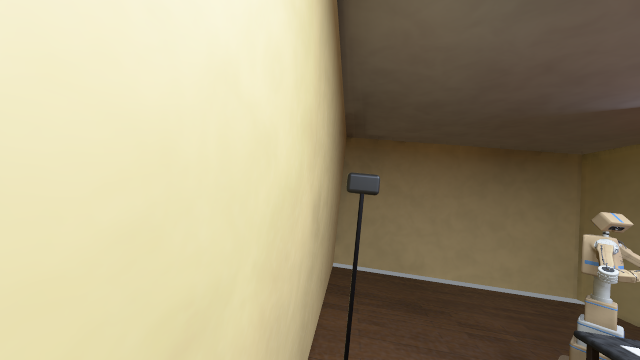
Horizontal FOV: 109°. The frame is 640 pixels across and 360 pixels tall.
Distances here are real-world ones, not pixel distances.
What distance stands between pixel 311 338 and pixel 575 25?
11.276ft

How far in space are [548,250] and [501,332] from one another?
3046 mm

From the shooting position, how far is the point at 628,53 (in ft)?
6.36

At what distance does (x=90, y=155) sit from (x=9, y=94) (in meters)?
0.07

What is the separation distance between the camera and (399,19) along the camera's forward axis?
1.85m

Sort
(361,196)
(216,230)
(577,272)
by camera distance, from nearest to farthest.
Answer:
(216,230) < (361,196) < (577,272)

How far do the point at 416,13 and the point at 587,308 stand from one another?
2.95m

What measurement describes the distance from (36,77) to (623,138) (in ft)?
20.82

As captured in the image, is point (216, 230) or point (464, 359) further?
point (464, 359)

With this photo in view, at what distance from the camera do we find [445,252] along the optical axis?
16.813 feet

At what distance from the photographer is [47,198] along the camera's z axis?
0.19m

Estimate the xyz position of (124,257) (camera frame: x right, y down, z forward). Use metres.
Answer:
(-0.224, 0.089, 0.265)

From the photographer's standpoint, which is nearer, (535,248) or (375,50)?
(375,50)

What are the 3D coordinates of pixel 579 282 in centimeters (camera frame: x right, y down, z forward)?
(527.4, 208.3, 470.9)

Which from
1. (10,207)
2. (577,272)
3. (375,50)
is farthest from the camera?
(577,272)

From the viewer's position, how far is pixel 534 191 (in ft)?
16.36

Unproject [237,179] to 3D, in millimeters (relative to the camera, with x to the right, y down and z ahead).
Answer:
(-180, -1, 507)

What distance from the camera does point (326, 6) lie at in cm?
133.8

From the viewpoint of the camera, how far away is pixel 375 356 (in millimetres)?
2319

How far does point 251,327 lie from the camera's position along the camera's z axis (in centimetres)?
67.7

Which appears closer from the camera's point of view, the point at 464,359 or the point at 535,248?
the point at 464,359

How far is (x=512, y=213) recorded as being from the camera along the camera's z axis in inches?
197.22

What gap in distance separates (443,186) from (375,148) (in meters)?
1.74
